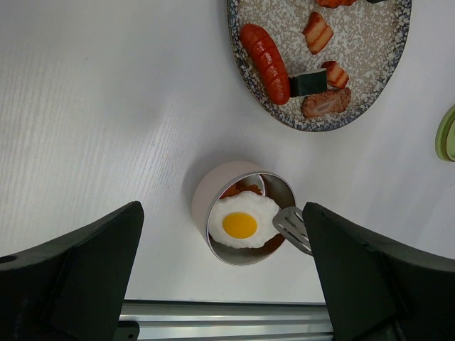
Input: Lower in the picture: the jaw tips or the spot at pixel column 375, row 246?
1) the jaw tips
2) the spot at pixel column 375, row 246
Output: 2)
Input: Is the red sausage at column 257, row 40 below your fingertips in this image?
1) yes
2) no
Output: 2)
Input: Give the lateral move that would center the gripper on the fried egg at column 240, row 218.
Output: Right 0.015 m
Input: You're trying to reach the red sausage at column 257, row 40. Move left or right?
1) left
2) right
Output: 2)
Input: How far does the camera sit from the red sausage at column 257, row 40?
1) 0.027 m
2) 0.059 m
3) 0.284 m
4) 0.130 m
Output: 3)
